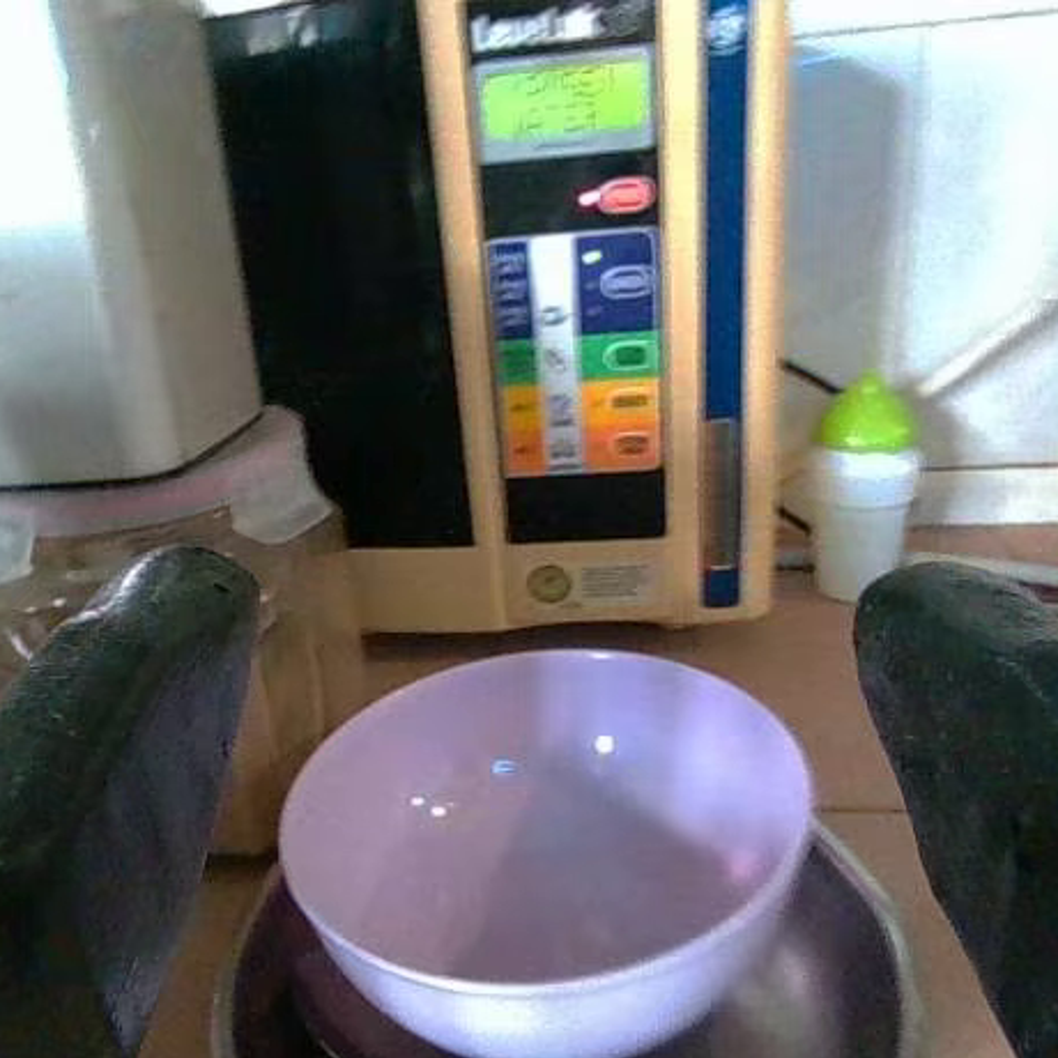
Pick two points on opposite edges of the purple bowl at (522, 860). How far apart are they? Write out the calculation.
Physical size: about 13.1 cm
Opposite edges: (284, 860), (801, 860)
Apparent size = 801 - 284 = 517 px
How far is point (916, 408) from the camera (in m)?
0.548
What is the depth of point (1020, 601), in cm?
8.7
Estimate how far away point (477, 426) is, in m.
0.406
